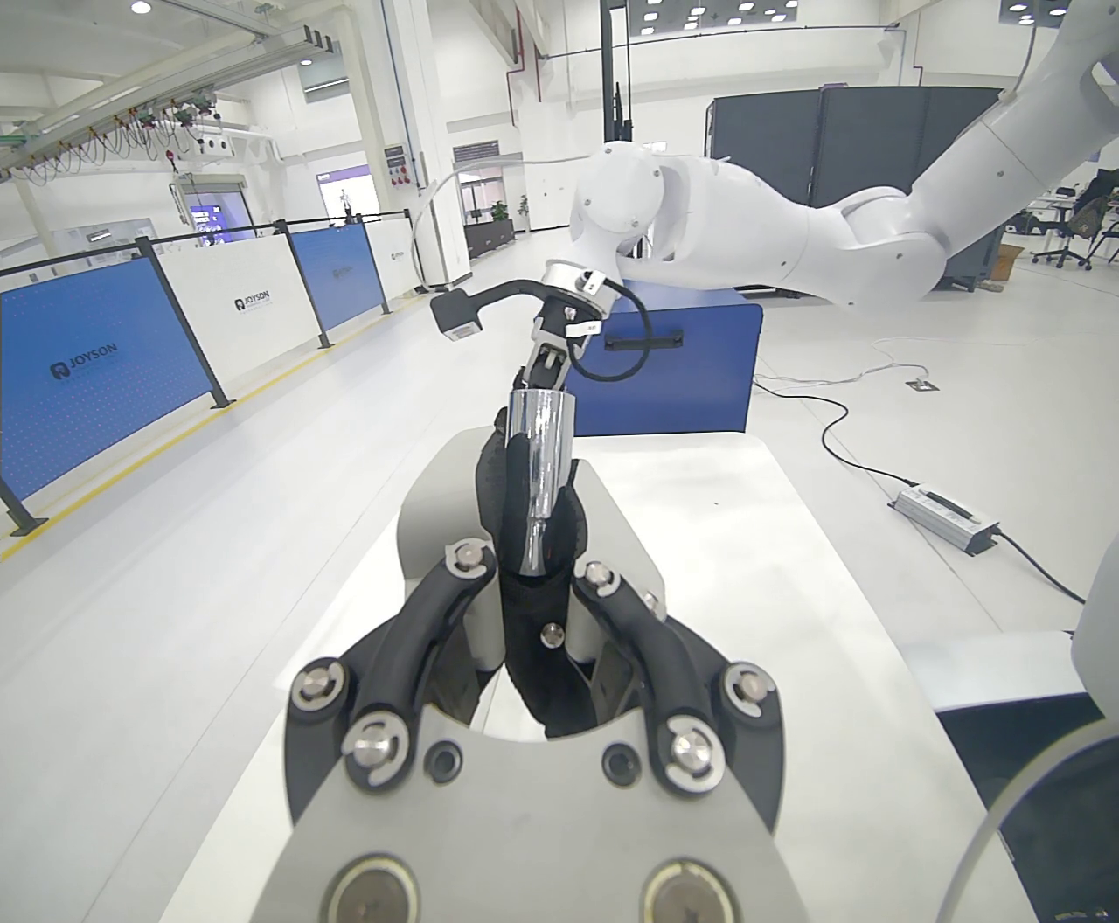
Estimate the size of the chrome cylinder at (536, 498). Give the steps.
Actual span ≈ 5.4 cm
Edge pixels: (532, 575), (542, 389)
Span in pixels = sqrt((542 - 532)^2 + (575 - 389)^2) = 186 px
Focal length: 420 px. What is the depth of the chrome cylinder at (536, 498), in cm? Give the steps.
Distance from the camera = focal length * actual span / span in pixels = 420 * 5.4 / 186 = 12.2 cm
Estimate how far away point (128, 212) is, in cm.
457.2
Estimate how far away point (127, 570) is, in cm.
159.4
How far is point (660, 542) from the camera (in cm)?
55.0
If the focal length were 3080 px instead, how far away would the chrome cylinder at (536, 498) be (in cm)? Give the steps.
Distance from the camera = focal length * actual span / span in pixels = 3080 * 5.4 / 186 = 89.4 cm
